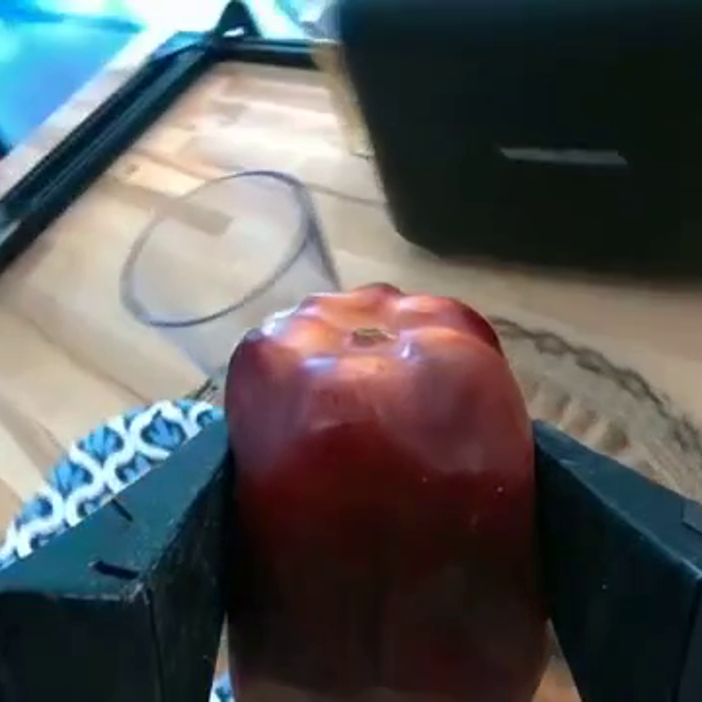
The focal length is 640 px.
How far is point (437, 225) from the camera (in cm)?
38.7
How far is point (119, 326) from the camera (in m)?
0.498
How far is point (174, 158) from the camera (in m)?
0.620
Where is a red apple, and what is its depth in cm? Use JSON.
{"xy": [385, 486], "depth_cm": 7.8}
